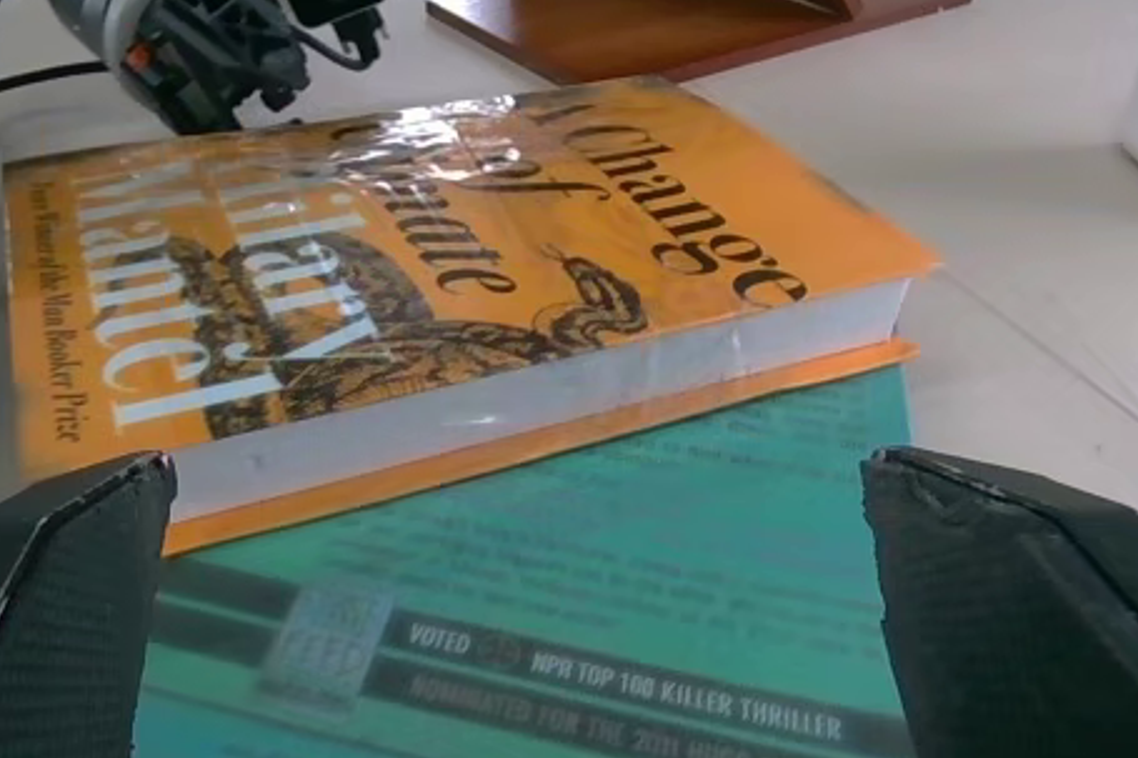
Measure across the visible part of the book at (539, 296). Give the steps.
Actual size ≈ 26.7 cm
Edge pixels: (16, 365), (921, 246)
Size in the image = √((921 - 16)² + (365 - 246)²) = 913 px
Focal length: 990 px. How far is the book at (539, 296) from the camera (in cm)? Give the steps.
Depth = focal length × actual size / size in the image = 990 × 26.7 / 913 = 29.0 cm
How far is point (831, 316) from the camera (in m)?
0.287
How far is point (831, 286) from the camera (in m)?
0.283
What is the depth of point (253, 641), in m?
0.225
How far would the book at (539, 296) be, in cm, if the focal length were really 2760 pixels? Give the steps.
Depth = focal length × actual size / size in the image = 2760 × 26.7 / 913 = 80.7 cm
